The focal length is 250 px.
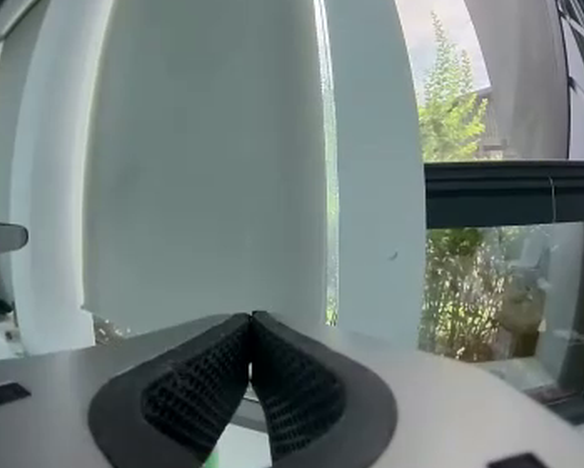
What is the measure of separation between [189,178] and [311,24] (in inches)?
18.34

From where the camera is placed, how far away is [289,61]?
0.474 m

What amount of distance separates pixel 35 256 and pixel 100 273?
0.221m

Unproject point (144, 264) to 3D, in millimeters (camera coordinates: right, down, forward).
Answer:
(-400, 98, 626)

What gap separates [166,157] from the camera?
0.574m

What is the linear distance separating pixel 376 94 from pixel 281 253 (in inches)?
13.92

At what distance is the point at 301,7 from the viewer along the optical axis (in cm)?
44.9

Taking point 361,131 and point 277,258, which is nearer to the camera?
point 361,131

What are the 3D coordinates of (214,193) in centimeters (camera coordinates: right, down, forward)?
(-17.7, -9.1, 55.1)

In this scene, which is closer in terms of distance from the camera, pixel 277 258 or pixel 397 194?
pixel 397 194

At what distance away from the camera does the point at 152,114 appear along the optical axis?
57.2 centimetres

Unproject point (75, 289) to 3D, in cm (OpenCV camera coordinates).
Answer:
(-74.1, 23.2, 69.8)

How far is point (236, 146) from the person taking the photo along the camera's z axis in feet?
1.724

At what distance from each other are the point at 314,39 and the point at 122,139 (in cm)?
60.7

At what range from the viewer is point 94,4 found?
523 millimetres

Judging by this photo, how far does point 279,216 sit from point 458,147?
19.29 inches

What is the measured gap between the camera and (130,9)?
22.03 inches

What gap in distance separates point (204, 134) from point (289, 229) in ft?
0.997

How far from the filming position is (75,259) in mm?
690

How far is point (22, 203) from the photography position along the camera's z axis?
0.533m
